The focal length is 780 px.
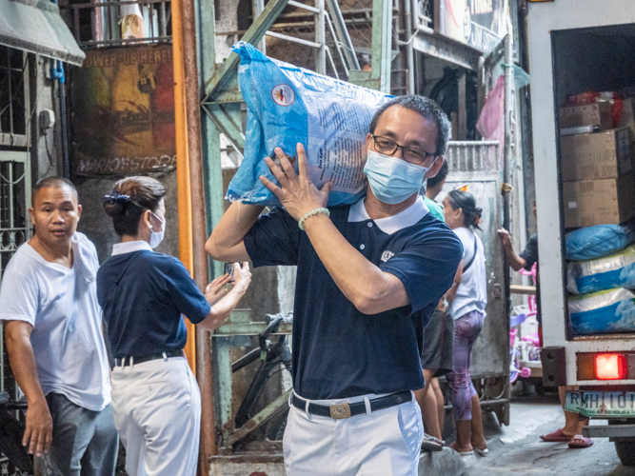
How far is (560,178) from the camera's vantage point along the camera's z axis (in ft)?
13.3

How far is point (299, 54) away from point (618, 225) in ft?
18.7

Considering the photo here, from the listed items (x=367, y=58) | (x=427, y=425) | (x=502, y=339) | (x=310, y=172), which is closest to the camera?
(x=310, y=172)

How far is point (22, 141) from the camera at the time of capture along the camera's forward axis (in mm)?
5691

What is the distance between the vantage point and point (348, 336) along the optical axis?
2213 mm

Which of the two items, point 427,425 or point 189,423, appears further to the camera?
point 427,425

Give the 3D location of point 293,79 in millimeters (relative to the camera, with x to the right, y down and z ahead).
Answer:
(-68, -455, 2246)

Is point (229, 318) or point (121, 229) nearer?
point (121, 229)

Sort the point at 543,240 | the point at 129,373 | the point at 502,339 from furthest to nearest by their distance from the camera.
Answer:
the point at 502,339 → the point at 543,240 → the point at 129,373

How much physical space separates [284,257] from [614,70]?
3.43 meters

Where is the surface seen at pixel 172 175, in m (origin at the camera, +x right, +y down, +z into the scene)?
(-1.14, -0.49, 6.18)

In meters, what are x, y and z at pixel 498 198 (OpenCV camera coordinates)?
(1.62, -0.35, 7.02)

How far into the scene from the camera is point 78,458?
143 inches

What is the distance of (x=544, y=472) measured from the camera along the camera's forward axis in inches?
215

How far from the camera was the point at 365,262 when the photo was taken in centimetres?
205

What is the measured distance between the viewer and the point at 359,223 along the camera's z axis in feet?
7.68

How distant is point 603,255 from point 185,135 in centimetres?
245

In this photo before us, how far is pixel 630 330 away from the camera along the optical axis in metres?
4.14

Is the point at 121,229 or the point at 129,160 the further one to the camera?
the point at 129,160

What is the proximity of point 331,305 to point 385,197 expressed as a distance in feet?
1.13

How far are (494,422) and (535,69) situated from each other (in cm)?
412

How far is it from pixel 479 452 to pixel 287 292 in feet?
6.37

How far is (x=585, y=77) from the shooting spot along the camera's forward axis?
4762 millimetres
